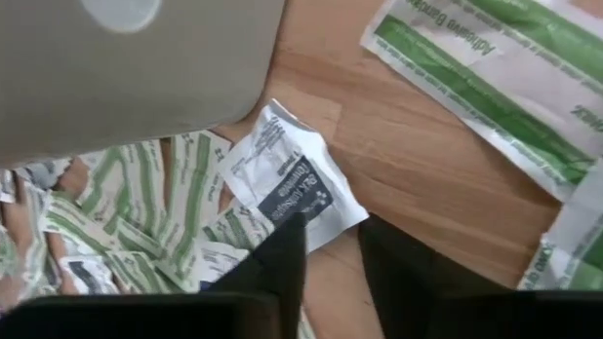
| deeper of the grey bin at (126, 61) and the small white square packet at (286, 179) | The small white square packet |
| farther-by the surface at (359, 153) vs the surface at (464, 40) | 1 inch |
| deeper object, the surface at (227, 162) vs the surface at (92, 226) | The surface at (92, 226) |
